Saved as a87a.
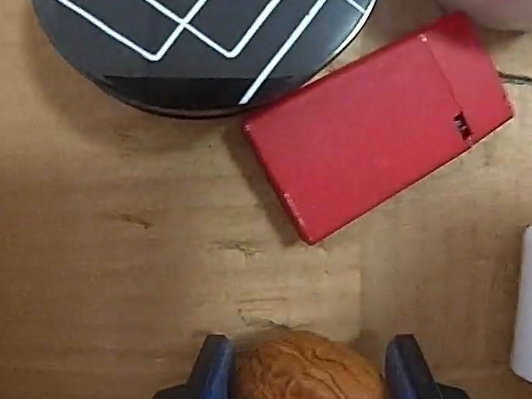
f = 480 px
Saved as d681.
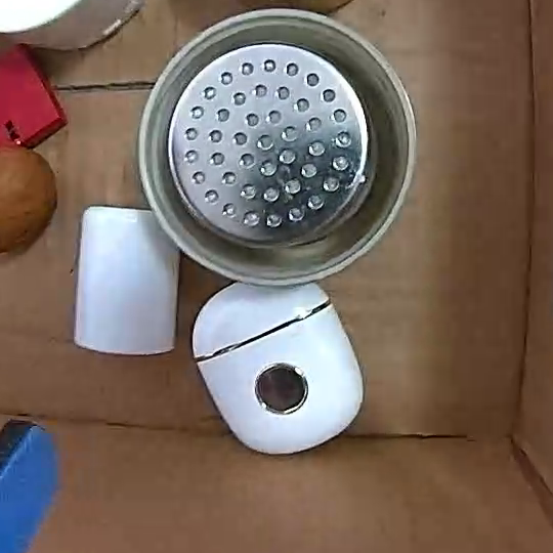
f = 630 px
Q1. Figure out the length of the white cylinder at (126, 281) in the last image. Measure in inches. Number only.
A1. 1.8

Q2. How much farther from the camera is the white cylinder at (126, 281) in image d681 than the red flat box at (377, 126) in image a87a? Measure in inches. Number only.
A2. 3.5

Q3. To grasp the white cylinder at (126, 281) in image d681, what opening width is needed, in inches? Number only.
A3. 1.3

